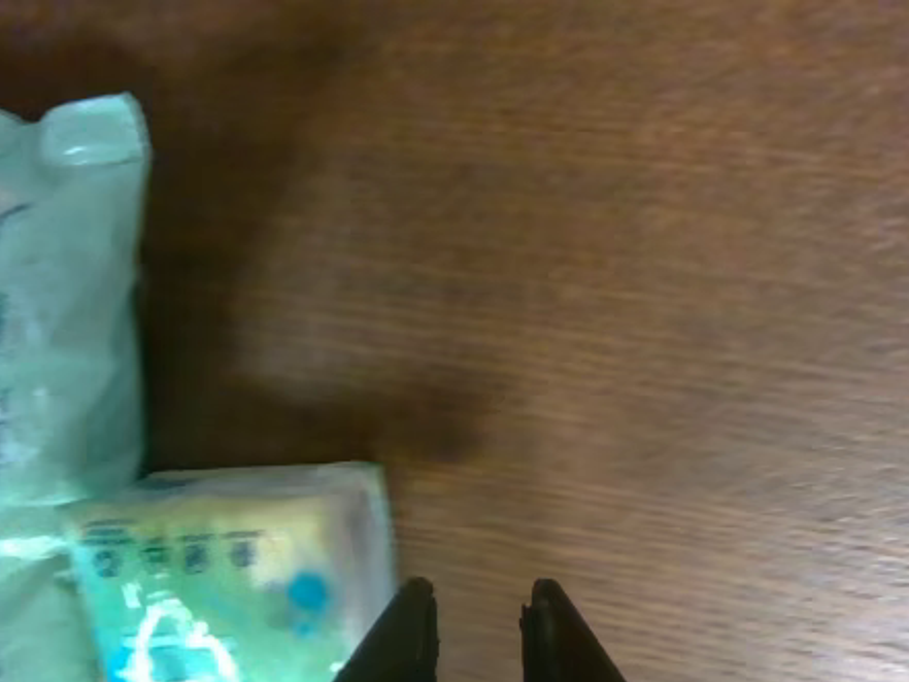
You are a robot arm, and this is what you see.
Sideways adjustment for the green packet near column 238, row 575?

3.6cm left

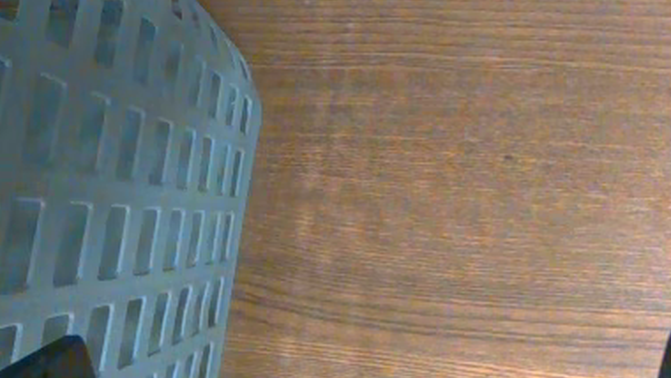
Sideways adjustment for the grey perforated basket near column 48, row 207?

10.1cm left

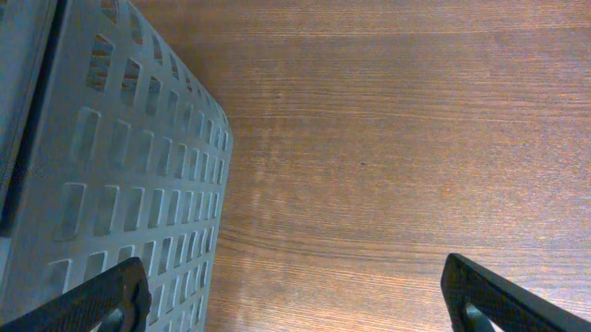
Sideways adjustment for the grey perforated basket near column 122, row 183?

10.1cm left

